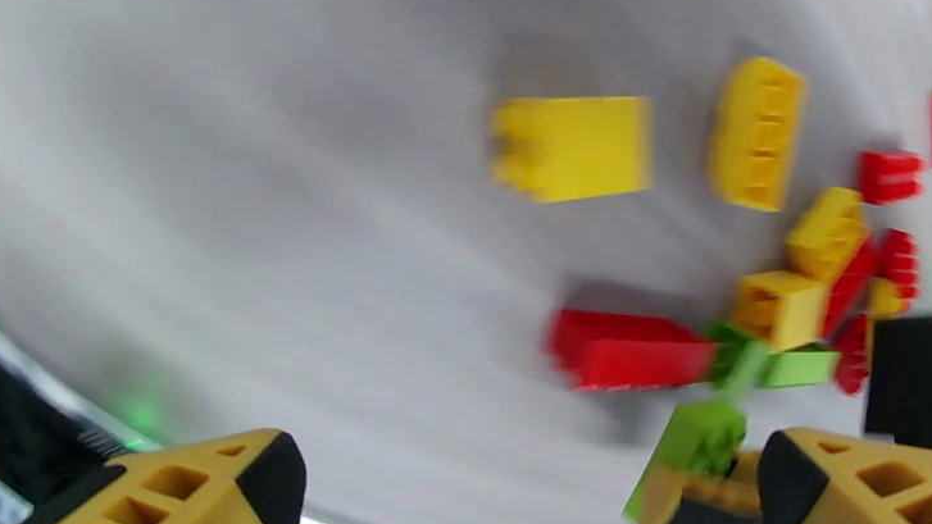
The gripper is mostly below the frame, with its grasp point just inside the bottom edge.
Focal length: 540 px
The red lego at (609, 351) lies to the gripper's right.
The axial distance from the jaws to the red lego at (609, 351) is 0.089 m.
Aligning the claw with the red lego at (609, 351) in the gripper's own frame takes 0.033 m to the right and 0.046 m down.
